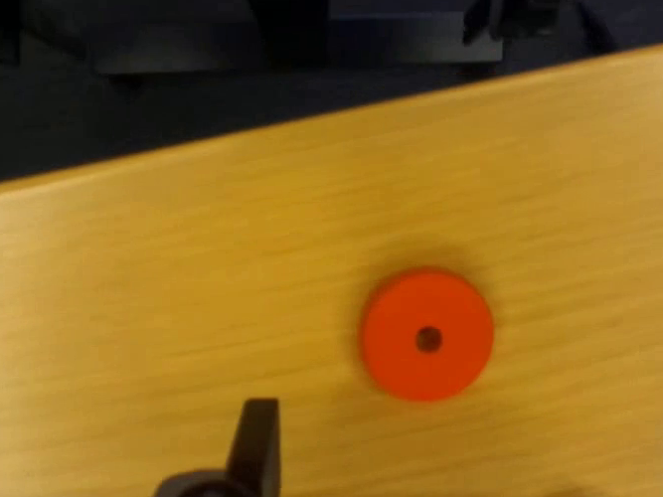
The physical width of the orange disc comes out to 1.4 in.
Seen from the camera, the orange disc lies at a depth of 7.8 in.
